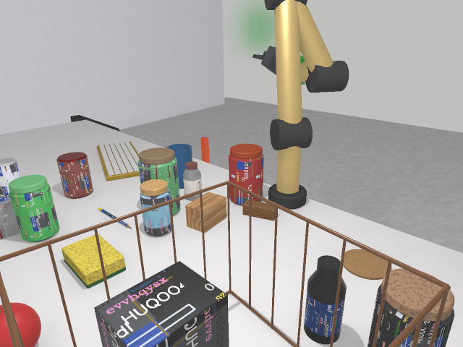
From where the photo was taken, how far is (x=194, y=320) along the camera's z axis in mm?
283

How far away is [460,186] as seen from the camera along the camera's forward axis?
2652 millimetres

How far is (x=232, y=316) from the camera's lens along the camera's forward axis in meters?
0.51

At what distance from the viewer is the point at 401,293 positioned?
0.38 metres

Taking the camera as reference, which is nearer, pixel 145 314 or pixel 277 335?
pixel 145 314

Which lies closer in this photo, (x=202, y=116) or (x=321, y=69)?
(x=321, y=69)

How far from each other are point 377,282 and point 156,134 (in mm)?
3937

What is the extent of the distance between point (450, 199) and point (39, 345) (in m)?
2.72

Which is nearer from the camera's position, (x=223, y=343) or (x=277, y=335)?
(x=223, y=343)

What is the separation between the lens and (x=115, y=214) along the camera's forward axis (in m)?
0.82

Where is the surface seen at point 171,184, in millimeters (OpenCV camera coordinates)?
(-137, 26, 773)

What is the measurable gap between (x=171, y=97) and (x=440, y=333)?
5.04m

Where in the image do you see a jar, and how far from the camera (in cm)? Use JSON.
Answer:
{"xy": [158, 216], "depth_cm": 70.0}

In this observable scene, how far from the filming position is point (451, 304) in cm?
36.8

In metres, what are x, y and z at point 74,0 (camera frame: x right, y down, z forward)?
(-1.707, -1.889, 3.679)

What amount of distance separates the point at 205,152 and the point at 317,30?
1.68 meters

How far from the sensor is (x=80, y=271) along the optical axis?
1.889ft

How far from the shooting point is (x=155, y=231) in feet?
2.34
